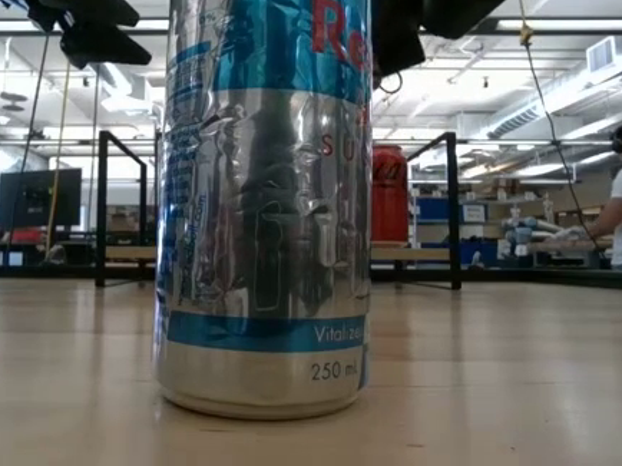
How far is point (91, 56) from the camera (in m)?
0.458
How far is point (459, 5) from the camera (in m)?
0.333
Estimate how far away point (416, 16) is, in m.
0.336
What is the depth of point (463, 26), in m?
0.355
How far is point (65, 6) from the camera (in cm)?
37.4
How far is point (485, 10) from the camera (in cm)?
33.4
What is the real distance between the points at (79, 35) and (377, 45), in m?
0.291
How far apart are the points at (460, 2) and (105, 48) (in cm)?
31.4
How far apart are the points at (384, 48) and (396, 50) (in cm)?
0.9
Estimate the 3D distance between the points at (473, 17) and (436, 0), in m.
0.030
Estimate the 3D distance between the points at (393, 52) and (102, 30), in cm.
27.8
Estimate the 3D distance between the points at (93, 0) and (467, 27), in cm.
29.4
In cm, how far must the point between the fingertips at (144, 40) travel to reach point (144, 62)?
3.3
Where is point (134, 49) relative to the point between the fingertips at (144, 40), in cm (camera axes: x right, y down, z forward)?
-1.7, -0.3, 3.2
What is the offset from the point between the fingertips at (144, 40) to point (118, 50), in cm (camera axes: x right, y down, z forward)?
-3.2, -0.2, 3.3
